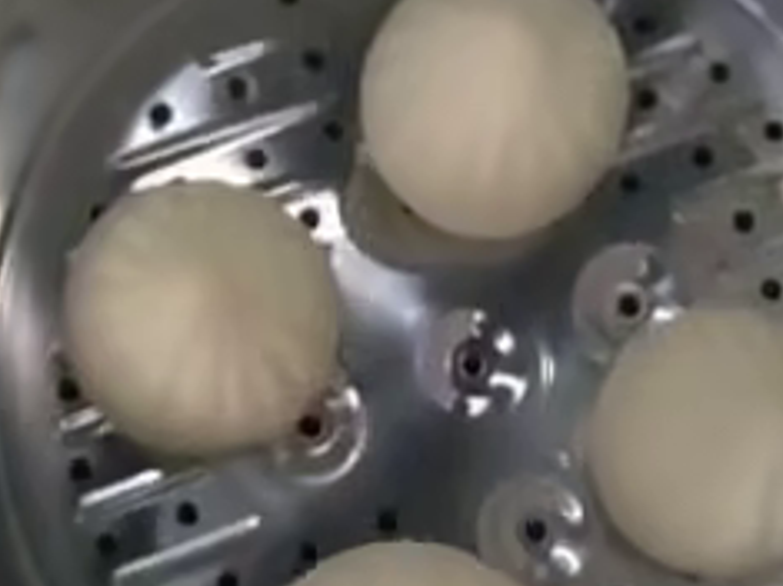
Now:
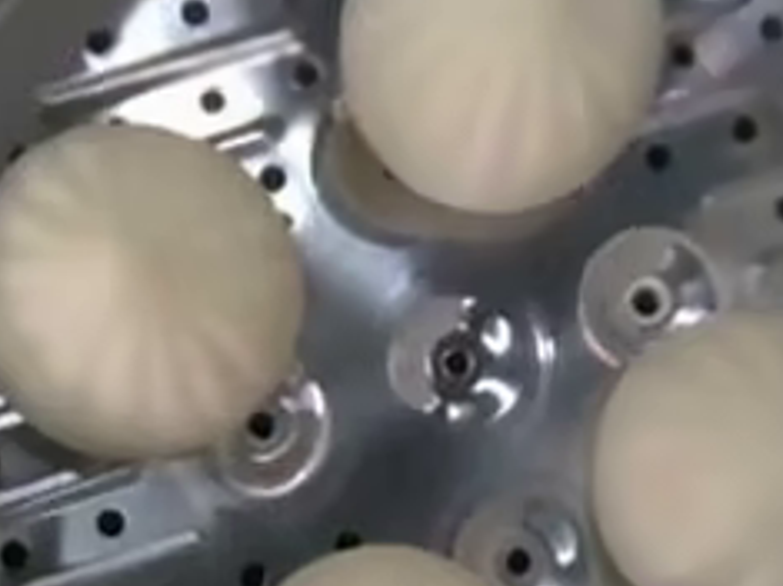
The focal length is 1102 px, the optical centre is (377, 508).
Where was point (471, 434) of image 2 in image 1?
[487, 423]
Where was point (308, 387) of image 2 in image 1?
[348, 391]
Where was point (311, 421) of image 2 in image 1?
[353, 418]
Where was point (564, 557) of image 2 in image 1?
[575, 521]
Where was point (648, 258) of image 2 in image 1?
[627, 268]
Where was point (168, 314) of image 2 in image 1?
[236, 330]
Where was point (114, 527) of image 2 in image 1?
[190, 516]
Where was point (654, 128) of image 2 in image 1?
[625, 160]
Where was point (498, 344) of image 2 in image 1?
[505, 346]
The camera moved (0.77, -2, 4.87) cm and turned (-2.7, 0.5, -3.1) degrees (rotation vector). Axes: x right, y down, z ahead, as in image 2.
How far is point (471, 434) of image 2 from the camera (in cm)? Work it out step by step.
Same point in image 1: (487, 423)
Lens distortion: small
With the camera's turn undone = (487, 423) rotated by (2.7, -0.5, 3.1) degrees = (484, 377)
Disparity in y = 377 - 434 = -57 px
Pixels from centre = 377 - 508 = -131 px
Depth = (focal length * move down - pixels from centre * move ahead) / disparity = (1102 * (-2) - (-131) * 4.87) / (-57) = (-2204 - (-637.97)) / (-57) = -1566.03 / (-57) = 27.5 cm
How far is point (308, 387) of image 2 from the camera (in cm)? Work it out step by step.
Same point in image 1: (348, 391)
Lens distortion: small
With the camera's turn undone = (348, 391) rotated by (2.7, -0.5, 3.1) degrees = (346, 336)
Disparity in y = 336 - 387 = -51 px
Pixels from centre = 336 - 508 = -172 px
Depth = (focal length * move down - pixels from centre * move ahead) / disparity = (1102 * (-2) - (-172) * 4.87) / (-51) = (-2204 - (-837.64)) / (-51) = -1366.36 / (-51) = 26.8 cm
